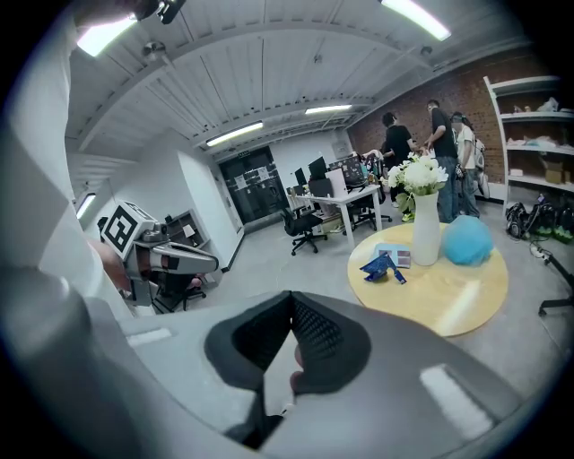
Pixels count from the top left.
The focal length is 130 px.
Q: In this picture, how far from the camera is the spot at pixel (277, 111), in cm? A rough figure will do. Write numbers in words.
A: two hundred twenty-eight centimetres
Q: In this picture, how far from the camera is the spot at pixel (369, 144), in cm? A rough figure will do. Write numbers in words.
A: three hundred fifty-four centimetres
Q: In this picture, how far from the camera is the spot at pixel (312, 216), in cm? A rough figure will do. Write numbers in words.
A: two hundred nineteen centimetres
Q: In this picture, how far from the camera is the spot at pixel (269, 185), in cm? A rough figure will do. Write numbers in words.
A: four hundred twenty-nine centimetres
